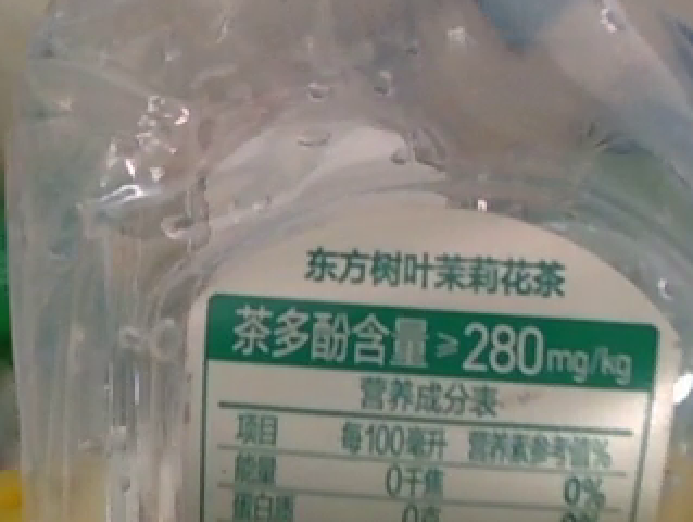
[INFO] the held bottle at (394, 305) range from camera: 6.0 centimeters.
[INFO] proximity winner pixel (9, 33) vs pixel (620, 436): Pixel (620, 436).
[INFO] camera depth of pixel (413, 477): 6.1 centimeters.
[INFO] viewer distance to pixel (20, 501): 8.0 centimeters.
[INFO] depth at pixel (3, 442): 32.8 centimeters.
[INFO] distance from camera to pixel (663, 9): 73.3 centimeters.
